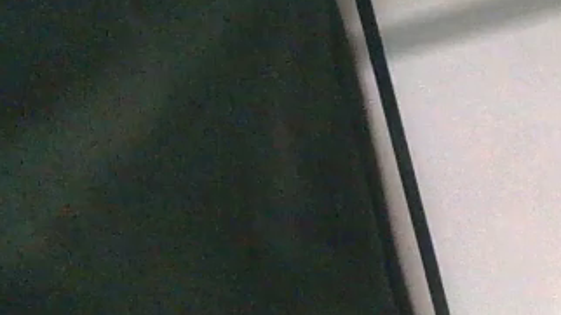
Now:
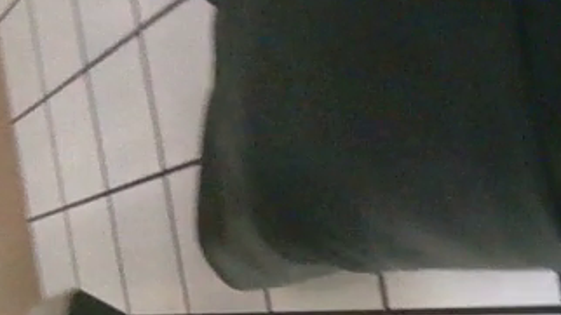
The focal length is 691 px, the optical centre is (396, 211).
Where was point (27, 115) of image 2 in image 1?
out of view
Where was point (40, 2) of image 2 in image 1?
out of view
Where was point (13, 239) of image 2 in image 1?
out of view
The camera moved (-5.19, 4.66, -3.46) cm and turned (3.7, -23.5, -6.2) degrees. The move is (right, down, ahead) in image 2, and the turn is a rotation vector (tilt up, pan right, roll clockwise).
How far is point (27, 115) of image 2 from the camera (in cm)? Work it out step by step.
In image 1: out of view, so can't triangulate
Depth by eye ~ 65.6 cm
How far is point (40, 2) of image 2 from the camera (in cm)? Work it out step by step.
In image 1: out of view, so can't triangulate
Depth by eye ~ 59.4 cm
